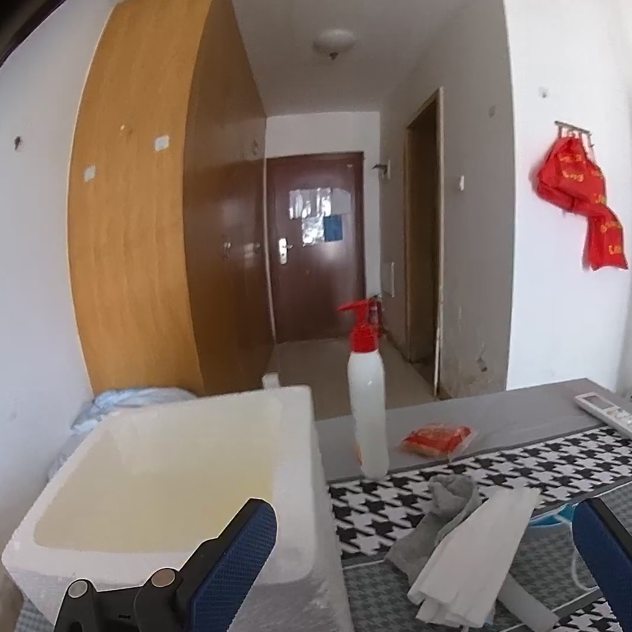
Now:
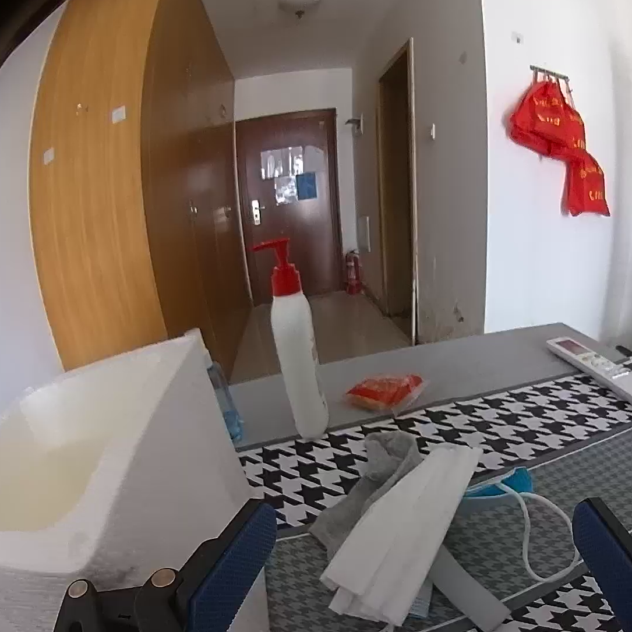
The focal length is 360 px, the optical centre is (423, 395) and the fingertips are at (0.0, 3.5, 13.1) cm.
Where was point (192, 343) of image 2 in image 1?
[308, 393]
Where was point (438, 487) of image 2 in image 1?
[505, 520]
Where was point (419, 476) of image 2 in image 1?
[487, 511]
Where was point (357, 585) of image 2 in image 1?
[445, 596]
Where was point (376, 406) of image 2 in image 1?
[431, 453]
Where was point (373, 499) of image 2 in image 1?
[447, 530]
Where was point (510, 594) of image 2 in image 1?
[557, 606]
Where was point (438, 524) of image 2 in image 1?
[509, 547]
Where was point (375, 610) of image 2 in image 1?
[460, 616]
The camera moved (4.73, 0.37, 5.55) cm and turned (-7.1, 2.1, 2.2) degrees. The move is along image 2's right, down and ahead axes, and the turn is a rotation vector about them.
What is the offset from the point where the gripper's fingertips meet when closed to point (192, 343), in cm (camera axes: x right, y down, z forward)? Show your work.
Match in image 1: (308, 393)
Lens distortion: too large to triangulate
Depth: about 17.8 cm
Right of the camera: about -13.6 cm
Down from the camera: about -3.1 cm
From the fingertips = (right, down, depth) - fingertips = (-13.6, -3.1, 17.8) - (0.0, 3.5, 13.1) = (-13.6, -6.6, 4.7) cm
Between the fingers? no
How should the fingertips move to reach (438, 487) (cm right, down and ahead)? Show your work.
Match in image 1: (505, 520)
Lens distortion: too large to triangulate
Depth: about 21.1 cm
Right of the camera = (x - centre x) * depth / focal length = (438 - 423) * 21.1 / 360 = 0.9 cm
Down from the camera = (y - centre y) * depth / focal length = (487 - 395) * 21.1 / 360 = 5.4 cm
From the fingertips = (right, down, depth) - fingertips = (0.9, 5.4, 21.1) - (0.0, 3.5, 13.1) = (0.9, 1.9, 8.0) cm
Between the fingers? no
